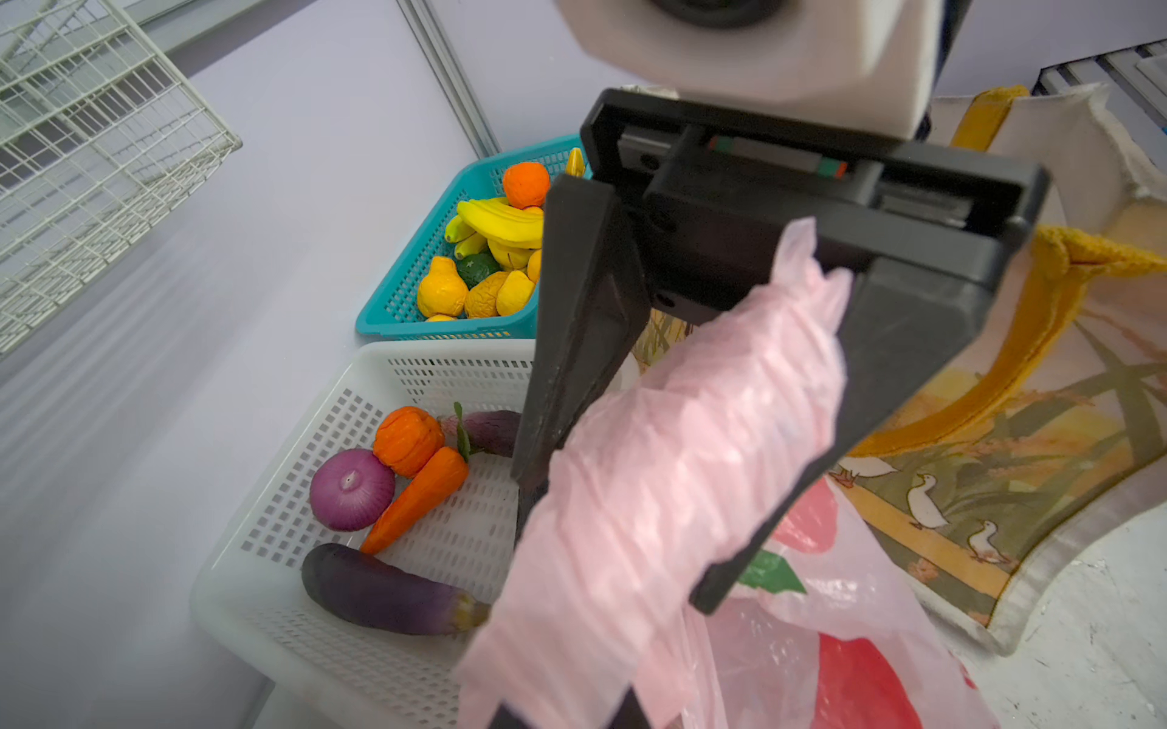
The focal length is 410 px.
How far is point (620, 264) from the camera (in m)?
0.119
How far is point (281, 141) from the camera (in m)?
0.431
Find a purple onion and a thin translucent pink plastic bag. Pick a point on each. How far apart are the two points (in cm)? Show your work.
Purple onion: pixel (354, 482), depth ≈ 39.0 cm
Thin translucent pink plastic bag: pixel (581, 613), depth ≈ 5.6 cm
Difference across the image ≈ 22.2 cm
Depth difference = 39.0 − 5.6 = 33.4 cm
Straight-line distance = √(difference across the image² + depth difference²) = √(22.2² + 33.4²) = 40.1 cm
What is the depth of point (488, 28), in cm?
58.3
